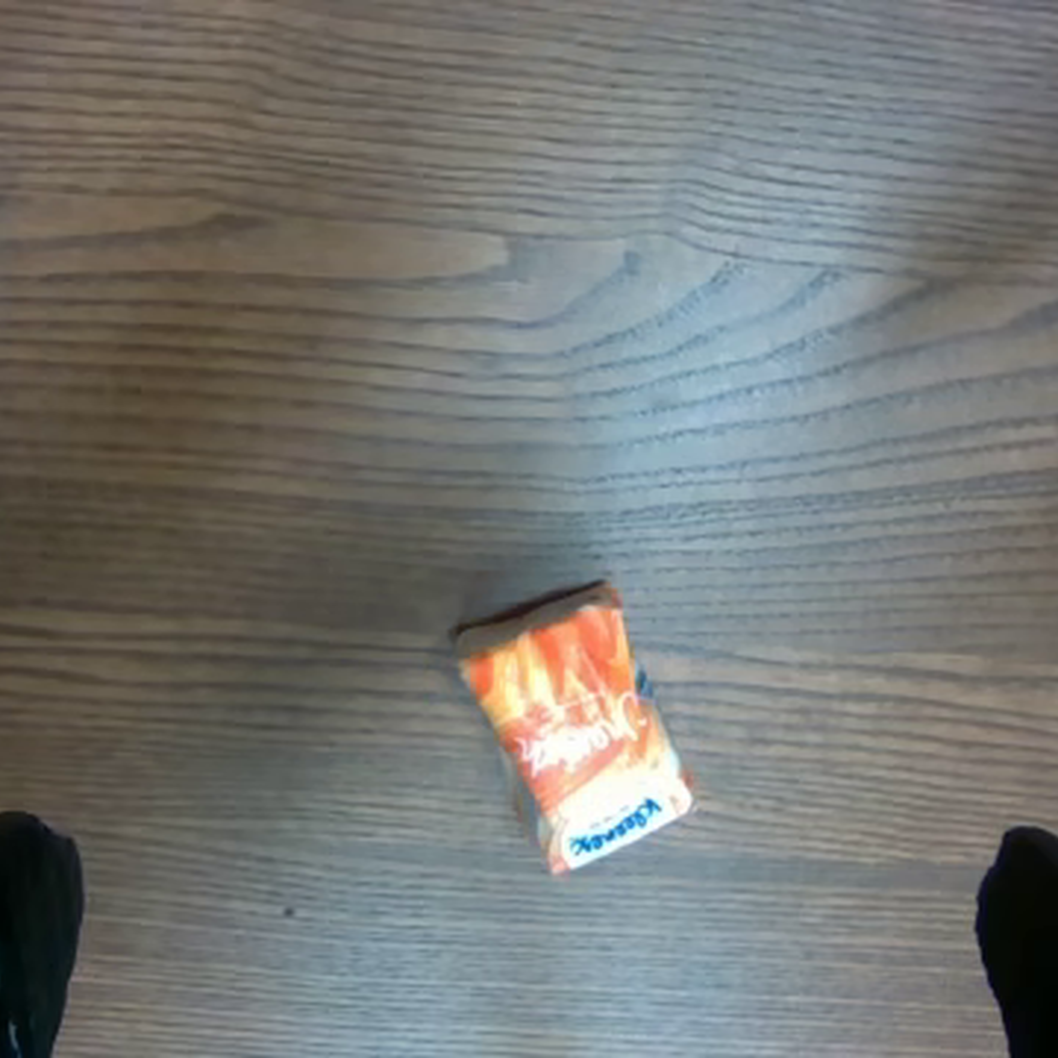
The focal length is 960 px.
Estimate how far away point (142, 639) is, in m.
0.30
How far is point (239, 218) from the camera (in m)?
0.28
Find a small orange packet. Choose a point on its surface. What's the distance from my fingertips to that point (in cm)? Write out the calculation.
Where the fingertips would meet: pixel (511, 870), depth ≈ 9.5 cm
Small orange packet: pixel (548, 659), depth ≈ 27.5 cm
Ahead = object depth - fingertip depth = 27.5 - 9.5 = 18.0 cm
Right of the fingertips ≈ 0.9 cm
Down from the fingertips ≈ 0.3 cm
Total distance = √(ahead² + right² + down²) = √(18.0² + 0.9² + 0.3²) = 18.0 cm
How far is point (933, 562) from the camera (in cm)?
31.1
